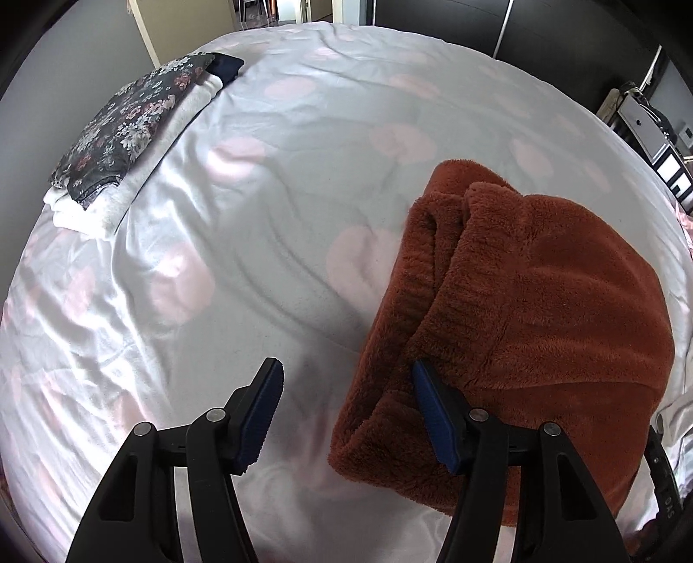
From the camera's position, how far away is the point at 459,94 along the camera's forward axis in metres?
0.286

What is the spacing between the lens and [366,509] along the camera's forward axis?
0.144 m

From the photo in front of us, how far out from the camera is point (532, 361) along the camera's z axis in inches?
3.86

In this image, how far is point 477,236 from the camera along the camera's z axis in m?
0.106

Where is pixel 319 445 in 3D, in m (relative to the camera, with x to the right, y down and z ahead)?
(-0.018, 0.104, 0.161)

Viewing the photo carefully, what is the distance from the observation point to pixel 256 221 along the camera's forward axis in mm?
212

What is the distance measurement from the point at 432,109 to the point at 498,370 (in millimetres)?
317

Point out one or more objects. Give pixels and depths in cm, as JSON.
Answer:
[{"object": "bed", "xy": [260, 194], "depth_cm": 22.1}, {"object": "rust fleece garment", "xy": [541, 303], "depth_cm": 10.1}]

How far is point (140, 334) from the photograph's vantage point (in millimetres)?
184

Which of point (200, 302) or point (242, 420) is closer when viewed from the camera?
point (242, 420)

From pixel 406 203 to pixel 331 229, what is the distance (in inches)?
2.72

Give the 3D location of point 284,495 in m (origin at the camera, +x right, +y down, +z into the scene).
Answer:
(-0.043, 0.144, 0.147)

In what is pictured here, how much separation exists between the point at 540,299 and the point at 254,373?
0.591 feet

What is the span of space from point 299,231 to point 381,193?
7.8 cm

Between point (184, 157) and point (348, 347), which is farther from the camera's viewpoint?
point (184, 157)

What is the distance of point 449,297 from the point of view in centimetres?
10.4

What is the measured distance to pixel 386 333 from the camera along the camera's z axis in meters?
0.110

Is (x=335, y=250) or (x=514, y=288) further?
(x=335, y=250)
